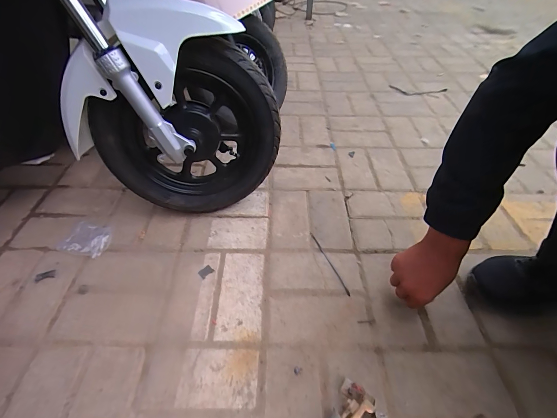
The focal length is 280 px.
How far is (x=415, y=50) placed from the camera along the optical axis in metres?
1.638

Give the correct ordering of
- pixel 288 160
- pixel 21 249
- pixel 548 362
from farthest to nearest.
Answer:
1. pixel 288 160
2. pixel 21 249
3. pixel 548 362

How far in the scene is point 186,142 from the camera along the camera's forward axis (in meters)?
0.526

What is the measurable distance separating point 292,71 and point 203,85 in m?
0.899

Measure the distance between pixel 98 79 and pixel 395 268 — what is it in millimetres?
594

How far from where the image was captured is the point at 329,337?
0.504 meters

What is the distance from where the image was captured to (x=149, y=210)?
27.56 inches

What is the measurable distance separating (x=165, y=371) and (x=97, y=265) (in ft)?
0.930

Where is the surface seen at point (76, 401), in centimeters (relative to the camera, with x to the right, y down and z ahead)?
(-31.6, 30.0, 42.9)

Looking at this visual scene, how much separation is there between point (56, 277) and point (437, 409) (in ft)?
2.426

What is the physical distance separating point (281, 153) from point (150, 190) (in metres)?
0.403

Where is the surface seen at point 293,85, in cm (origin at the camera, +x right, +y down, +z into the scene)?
(6.2, -53.3, 120.3)

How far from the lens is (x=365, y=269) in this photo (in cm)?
59.7

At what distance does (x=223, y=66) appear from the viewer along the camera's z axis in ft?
1.612

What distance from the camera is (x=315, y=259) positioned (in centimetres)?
60.7

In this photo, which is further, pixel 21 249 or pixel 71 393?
pixel 21 249

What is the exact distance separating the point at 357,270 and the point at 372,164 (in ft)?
1.258

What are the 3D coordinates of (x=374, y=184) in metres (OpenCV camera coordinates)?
(0.270, -0.068, 0.783)

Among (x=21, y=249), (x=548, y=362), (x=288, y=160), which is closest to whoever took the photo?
(x=548, y=362)

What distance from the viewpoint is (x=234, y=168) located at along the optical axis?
643 mm

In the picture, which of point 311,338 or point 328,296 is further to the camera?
point 328,296

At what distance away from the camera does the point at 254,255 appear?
61.6cm

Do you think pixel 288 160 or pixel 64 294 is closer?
pixel 64 294
